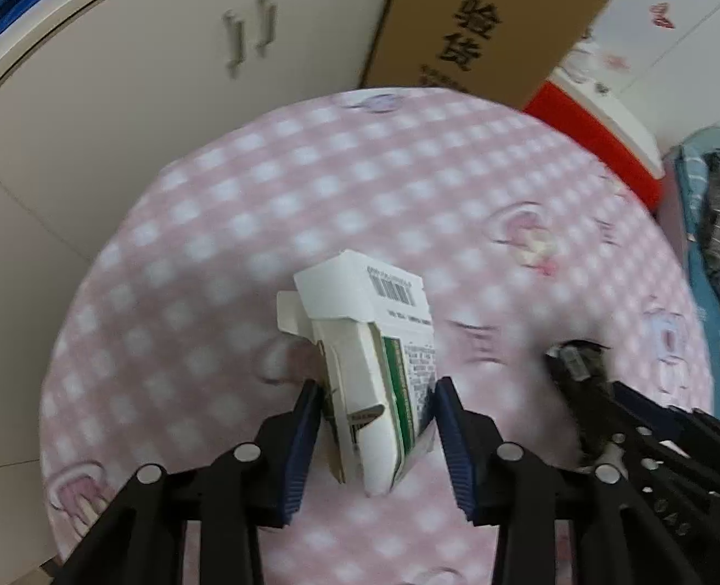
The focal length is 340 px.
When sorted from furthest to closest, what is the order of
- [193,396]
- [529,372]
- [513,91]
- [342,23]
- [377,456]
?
[513,91], [342,23], [529,372], [193,396], [377,456]

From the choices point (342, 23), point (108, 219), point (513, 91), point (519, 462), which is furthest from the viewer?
point (513, 91)

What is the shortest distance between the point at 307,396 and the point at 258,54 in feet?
1.877

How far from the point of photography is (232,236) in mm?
159

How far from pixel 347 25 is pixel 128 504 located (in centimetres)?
86.7

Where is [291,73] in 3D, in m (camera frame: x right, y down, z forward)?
(-0.145, -0.448, 0.579)

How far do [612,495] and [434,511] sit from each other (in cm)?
11.0

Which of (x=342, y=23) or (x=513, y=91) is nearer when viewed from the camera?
(x=342, y=23)

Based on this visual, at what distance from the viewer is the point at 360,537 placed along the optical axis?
129 millimetres

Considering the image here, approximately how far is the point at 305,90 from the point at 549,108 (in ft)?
2.904

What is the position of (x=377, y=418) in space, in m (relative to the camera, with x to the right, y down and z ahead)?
(0.005, 0.035, 0.090)

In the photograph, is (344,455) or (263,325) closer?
(344,455)

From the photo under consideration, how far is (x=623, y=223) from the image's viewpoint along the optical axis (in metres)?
0.227

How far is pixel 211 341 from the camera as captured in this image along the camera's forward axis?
143 millimetres

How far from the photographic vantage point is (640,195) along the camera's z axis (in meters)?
0.989

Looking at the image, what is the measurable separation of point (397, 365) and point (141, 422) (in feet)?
0.401

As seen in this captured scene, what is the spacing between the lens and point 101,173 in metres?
0.309

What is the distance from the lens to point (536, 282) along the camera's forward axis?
0.611 feet

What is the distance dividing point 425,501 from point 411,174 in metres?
0.179

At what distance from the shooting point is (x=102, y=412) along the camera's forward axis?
0.398ft

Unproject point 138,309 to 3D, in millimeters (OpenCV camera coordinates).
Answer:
(-108, 7, 139)

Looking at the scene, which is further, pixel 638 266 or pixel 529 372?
pixel 638 266

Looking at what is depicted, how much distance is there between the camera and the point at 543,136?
0.231m
